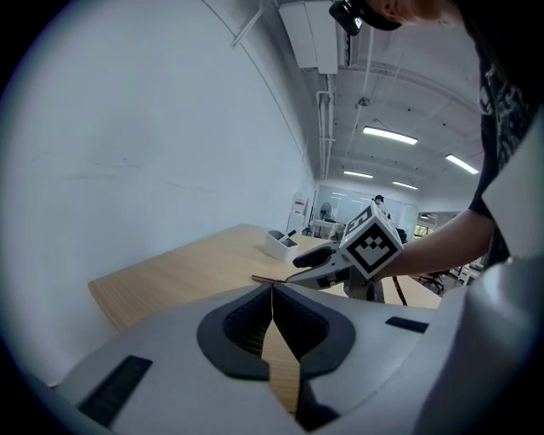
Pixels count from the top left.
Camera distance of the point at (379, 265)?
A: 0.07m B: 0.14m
B
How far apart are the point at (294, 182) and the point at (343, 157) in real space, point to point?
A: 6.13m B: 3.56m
B
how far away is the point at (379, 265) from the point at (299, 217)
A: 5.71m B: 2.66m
B
